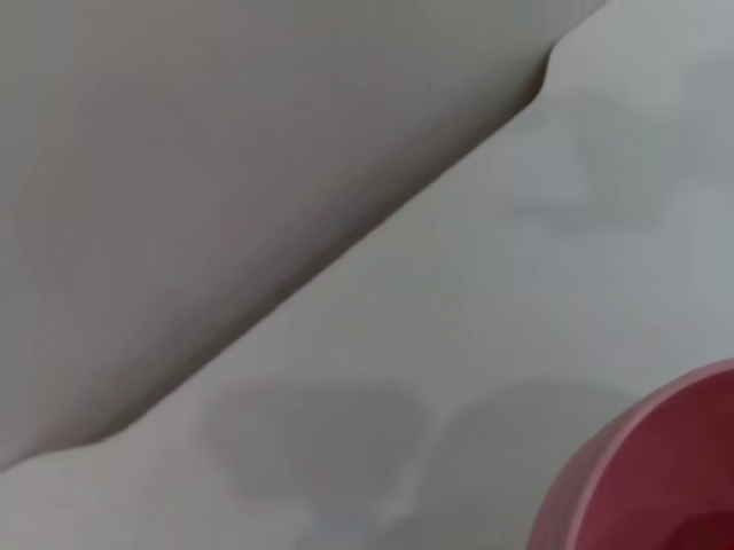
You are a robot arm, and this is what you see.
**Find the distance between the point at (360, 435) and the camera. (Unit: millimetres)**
Approximately 327 millimetres.

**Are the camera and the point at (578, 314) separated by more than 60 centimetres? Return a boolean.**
False

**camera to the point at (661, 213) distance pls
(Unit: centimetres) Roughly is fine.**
Approximately 38 centimetres.

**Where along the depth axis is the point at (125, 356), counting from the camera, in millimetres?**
Somewhere near 350 millimetres.

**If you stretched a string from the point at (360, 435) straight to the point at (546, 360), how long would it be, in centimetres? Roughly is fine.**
Straight line: 10 centimetres.

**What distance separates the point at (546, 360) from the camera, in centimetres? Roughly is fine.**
34 centimetres or so.

